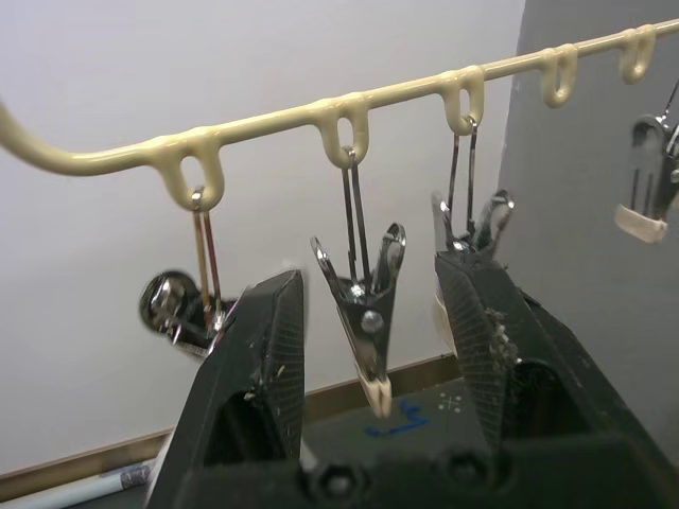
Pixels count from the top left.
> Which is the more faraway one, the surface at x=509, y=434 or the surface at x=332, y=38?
I'd go with the surface at x=332, y=38.
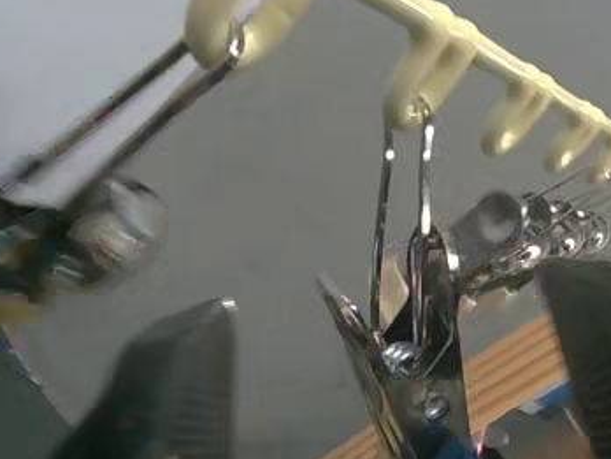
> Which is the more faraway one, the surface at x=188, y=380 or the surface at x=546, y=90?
I'd go with the surface at x=546, y=90.
